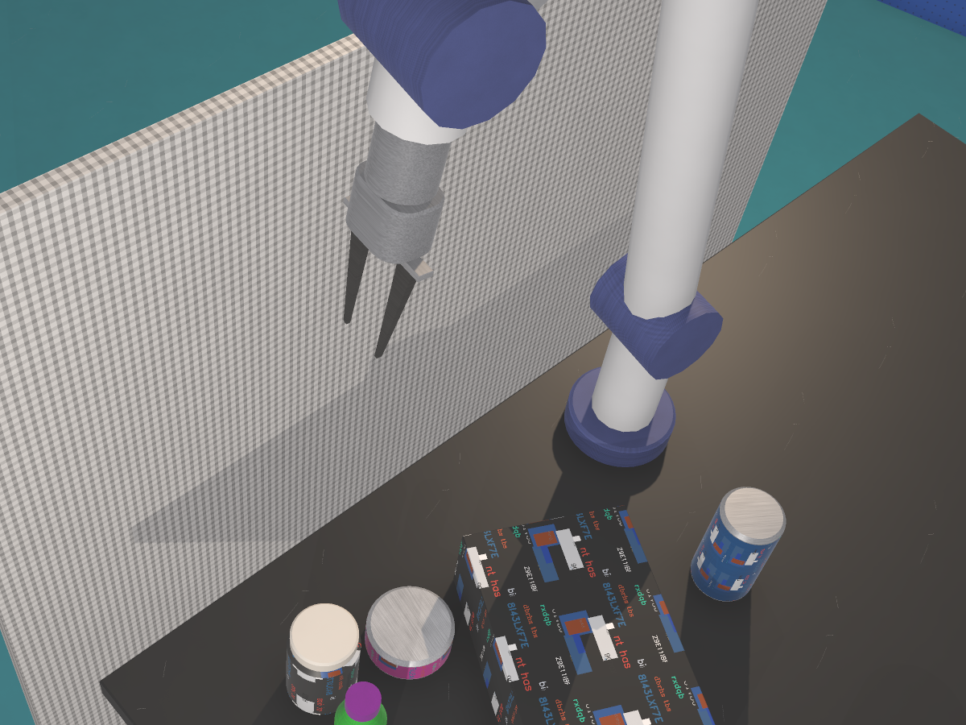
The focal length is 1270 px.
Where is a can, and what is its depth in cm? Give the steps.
Position in the image: (409, 632)
Opposite edges: (398, 678), (419, 587)
Apparent size = sqrt((419 - 398)^2 + (678 - 587)^2) = 93 px
Actual size ≈ 8.8 cm
Depth = focal length * actual size / apparent size = 1270 * 8.8 / 93 = 120.2 cm
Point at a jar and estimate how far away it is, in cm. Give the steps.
Position in the image: (322, 657)
Opposite edges: (286, 658), (359, 658)
Apparent size = 359 - 286 = 73 px
Actual size ≈ 6.4 cm
Depth = focal length * actual size / apparent size = 1270 * 6.4 / 73 = 111.3 cm
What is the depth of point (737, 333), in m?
1.549
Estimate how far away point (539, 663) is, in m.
1.150
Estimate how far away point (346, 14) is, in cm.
80.5
